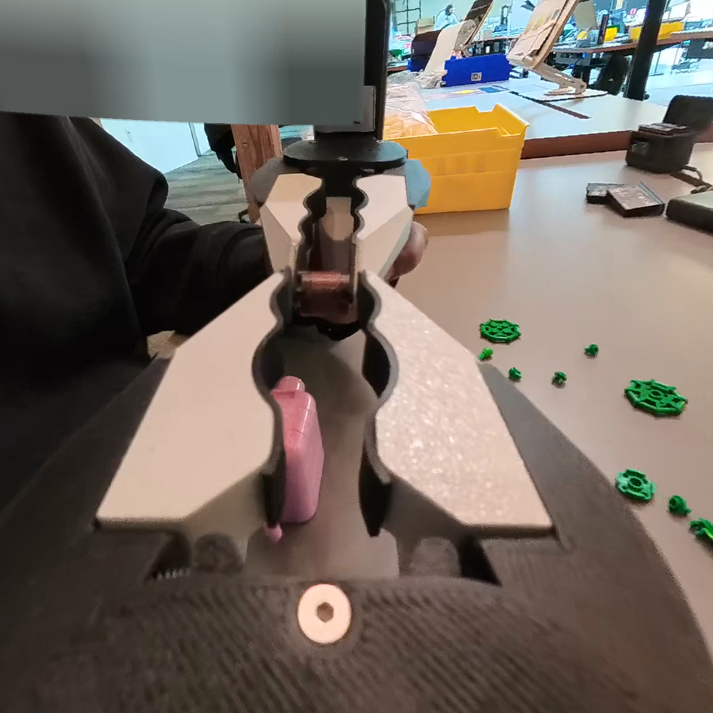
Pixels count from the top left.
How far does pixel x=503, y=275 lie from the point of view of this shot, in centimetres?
approximately 41.7 cm
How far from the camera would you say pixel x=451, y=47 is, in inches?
approximately 81.6 in
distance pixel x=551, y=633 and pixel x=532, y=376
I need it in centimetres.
approximately 26.7 cm
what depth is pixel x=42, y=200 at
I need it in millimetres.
approximately 265 mm
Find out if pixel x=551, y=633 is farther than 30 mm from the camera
yes
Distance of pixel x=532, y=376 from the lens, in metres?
approximately 0.302 m
